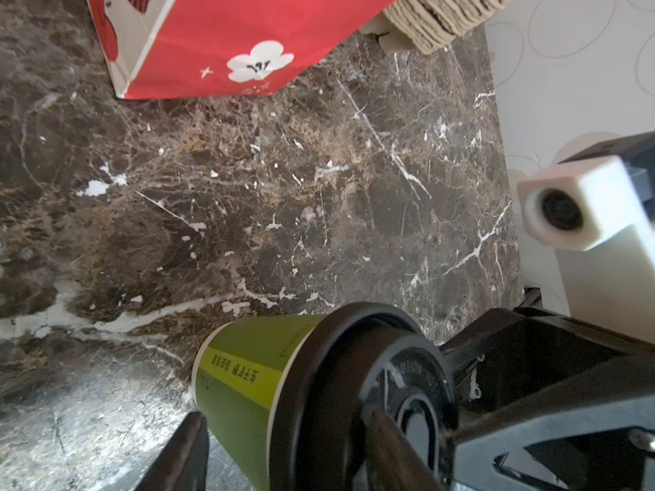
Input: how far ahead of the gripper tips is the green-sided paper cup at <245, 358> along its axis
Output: roughly 4.3 centimeters
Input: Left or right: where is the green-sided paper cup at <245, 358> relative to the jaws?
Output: left
